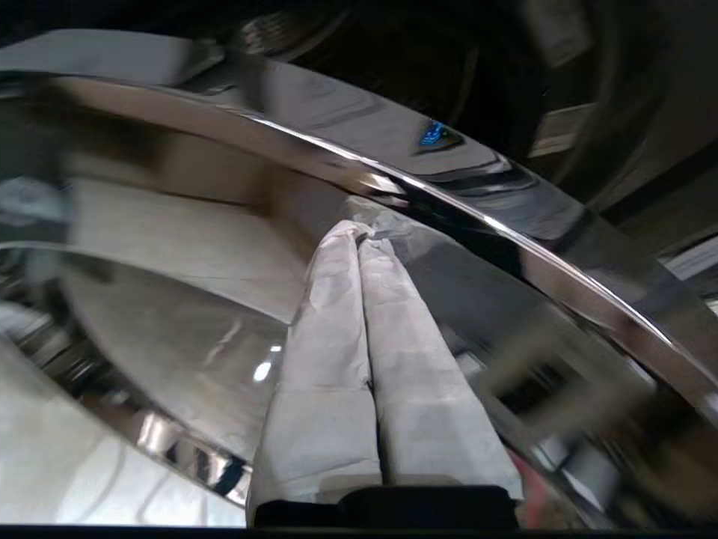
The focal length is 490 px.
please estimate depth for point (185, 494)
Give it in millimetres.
822mm
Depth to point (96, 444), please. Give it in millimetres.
801mm
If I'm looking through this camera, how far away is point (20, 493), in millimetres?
728mm
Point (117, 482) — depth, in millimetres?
791mm
